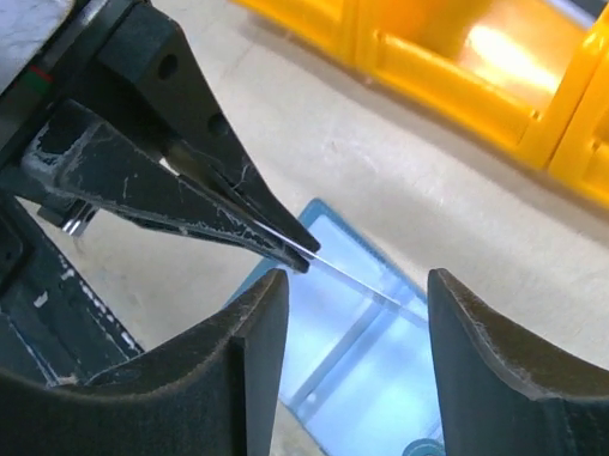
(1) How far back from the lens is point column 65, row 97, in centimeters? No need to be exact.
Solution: 14 cm, roughly.
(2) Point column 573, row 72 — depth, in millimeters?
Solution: Approximately 198 mm.
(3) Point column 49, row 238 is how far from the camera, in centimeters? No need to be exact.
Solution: Somewhere near 41 cm.
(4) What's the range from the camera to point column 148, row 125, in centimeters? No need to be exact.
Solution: The camera is 17 cm from point column 148, row 125.
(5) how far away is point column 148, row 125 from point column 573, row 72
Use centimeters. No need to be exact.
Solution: Approximately 16 cm.
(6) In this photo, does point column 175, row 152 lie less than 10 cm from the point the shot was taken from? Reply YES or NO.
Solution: NO
